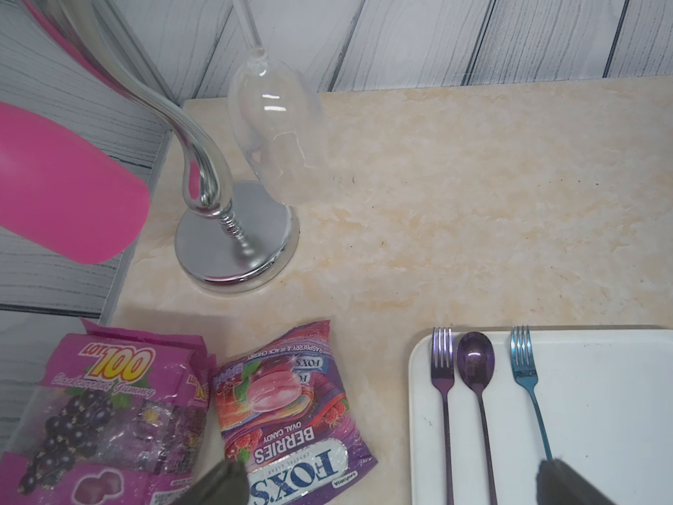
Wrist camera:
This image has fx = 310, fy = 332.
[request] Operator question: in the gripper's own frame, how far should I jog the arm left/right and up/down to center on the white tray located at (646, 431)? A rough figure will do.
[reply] right 25 cm; down 15 cm
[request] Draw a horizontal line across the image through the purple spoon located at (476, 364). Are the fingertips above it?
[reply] no
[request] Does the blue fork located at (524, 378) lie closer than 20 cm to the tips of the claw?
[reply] no
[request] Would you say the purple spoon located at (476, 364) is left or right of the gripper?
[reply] right
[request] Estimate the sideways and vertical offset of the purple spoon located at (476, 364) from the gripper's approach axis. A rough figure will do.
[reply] right 9 cm; down 11 cm
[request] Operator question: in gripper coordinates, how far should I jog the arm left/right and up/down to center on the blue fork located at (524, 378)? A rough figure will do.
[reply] right 14 cm; down 12 cm
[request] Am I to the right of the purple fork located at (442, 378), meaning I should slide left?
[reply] no
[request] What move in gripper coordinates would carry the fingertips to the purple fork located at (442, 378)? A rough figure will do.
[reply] right 6 cm; down 12 cm; forward 18 cm
